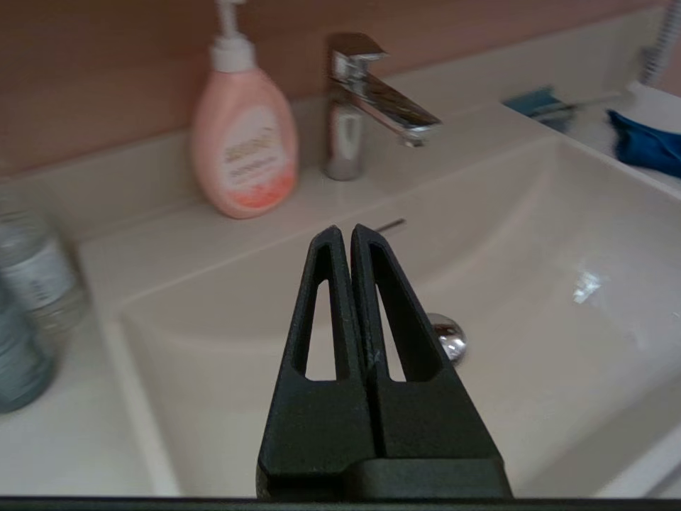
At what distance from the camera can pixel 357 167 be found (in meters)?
0.554

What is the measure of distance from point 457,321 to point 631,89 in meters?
0.599

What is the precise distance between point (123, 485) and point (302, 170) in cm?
37.9

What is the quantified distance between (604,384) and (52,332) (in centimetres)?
54.1

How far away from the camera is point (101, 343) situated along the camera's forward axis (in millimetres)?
435

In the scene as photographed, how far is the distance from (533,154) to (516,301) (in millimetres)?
195

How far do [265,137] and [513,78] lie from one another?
42.9 centimetres

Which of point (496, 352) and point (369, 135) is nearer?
point (496, 352)

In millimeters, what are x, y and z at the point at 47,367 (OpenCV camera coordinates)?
(-259, 99, 389)

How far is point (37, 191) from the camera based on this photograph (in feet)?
1.404

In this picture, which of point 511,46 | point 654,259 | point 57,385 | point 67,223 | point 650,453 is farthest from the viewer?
point 511,46

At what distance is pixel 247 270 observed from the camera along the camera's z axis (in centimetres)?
46.5

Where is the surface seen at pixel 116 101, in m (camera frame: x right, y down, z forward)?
(-0.213, -0.147, 0.428)

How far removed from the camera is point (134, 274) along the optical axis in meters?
0.434

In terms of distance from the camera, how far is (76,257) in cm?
47.1

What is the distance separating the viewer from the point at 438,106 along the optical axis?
650 millimetres

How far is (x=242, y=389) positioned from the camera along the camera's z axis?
1.465 ft

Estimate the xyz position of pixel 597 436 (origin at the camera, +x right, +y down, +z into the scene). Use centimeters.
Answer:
(22.8, 16.1, 42.5)

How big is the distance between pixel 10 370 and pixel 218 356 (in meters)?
0.180

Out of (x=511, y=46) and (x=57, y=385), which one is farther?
(x=511, y=46)

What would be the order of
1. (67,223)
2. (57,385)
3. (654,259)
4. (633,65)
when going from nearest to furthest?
(57,385)
(67,223)
(654,259)
(633,65)

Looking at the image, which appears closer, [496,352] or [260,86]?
[260,86]

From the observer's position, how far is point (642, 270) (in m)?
0.544
